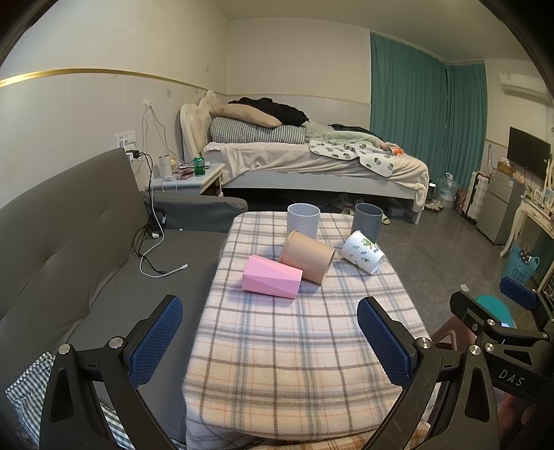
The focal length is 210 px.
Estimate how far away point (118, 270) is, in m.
0.702
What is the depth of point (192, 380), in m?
0.230
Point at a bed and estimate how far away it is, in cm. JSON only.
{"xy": [311, 162], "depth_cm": 153.6}
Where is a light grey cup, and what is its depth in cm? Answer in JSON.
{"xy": [303, 219], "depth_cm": 43.4}
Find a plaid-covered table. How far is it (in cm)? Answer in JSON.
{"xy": [297, 346], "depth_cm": 28.7}
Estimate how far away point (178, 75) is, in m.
1.214
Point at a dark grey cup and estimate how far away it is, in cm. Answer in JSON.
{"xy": [367, 222], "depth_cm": 45.3}
